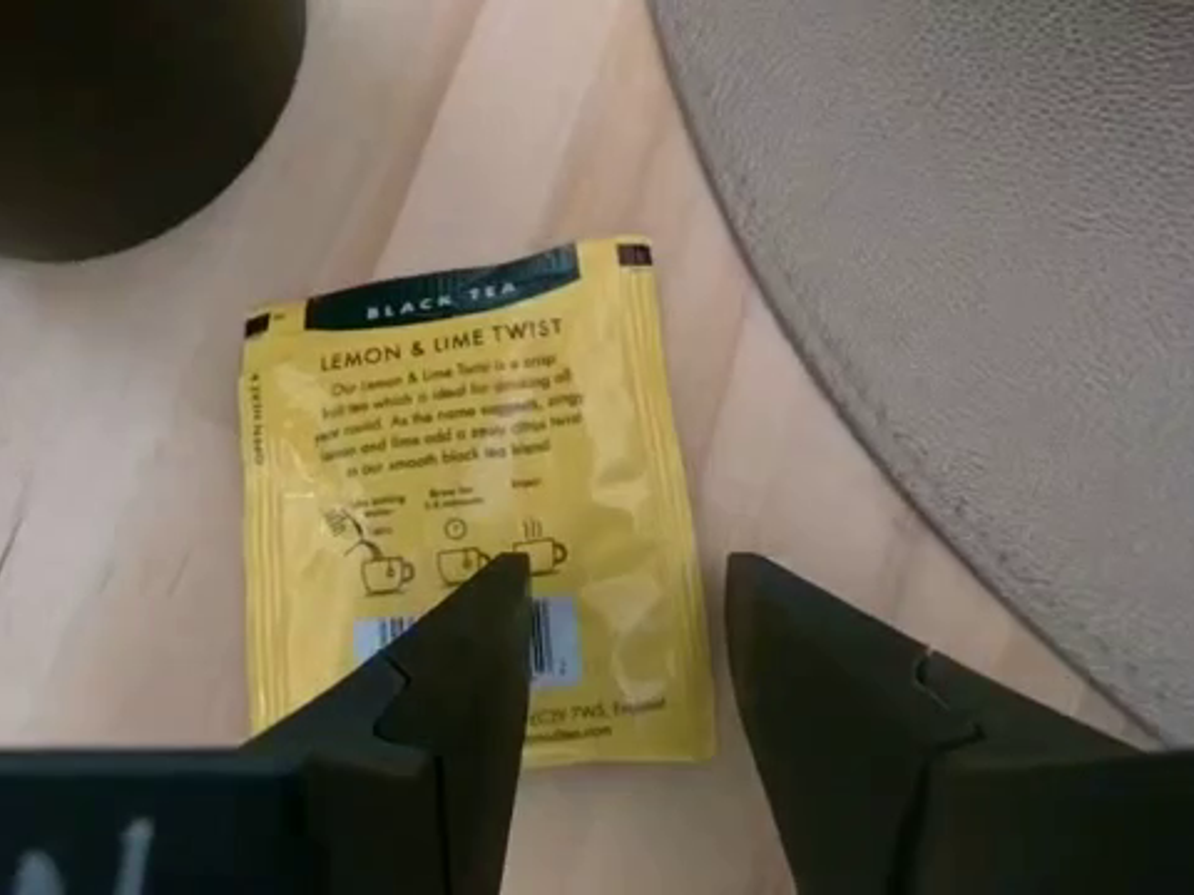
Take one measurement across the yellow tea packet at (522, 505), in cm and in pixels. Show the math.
Actual size ~ 6.4 cm
Endpoints: (244, 519), (688, 498)
Size in pixels = sqrt((688 - 244)**2 + (519 - 498)**2) = 444 px
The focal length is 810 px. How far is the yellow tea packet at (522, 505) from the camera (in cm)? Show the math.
Depth = focal length * actual size / size in pixels = 810 * 6.4 / 444 = 11.7 cm
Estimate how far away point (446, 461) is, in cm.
10.9
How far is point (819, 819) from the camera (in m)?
0.078
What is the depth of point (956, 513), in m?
0.106
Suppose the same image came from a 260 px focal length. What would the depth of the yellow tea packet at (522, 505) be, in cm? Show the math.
Depth = focal length * actual size / size in pixels = 260 * 6.4 / 444 = 3.7 cm
